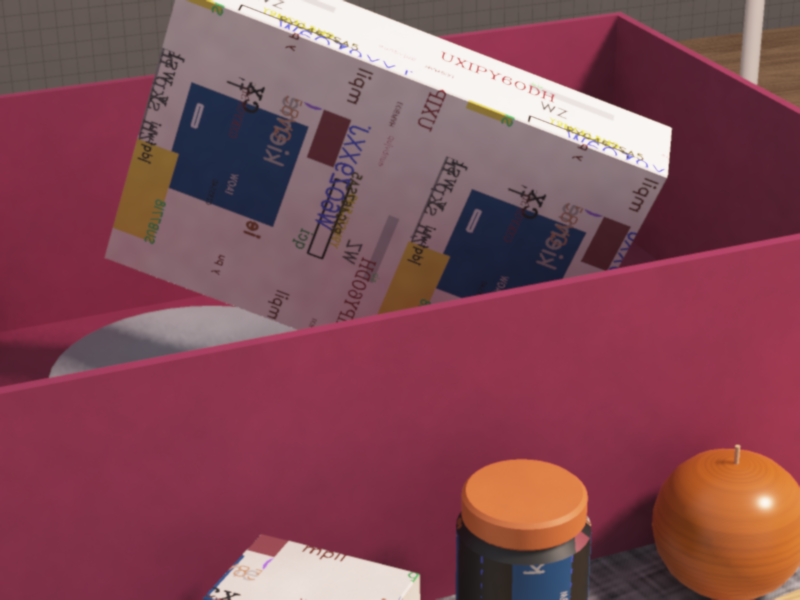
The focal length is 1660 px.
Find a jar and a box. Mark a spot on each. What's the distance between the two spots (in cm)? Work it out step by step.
Jar: pixel (523, 534), depth ≈ 75.8 cm
Box: pixel (368, 167), depth ≈ 93.8 cm
Offset in the image plane ≈ 19.6 cm
Depth offset = 93.8 − 75.8 = 18.0 cm
Total distance = √(offset in the image plane² + depth offset²) = √(19.6² + 18.0²) = 26.6 cm
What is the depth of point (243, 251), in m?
0.99
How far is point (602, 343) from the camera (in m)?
0.84
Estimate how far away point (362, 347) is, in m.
0.79
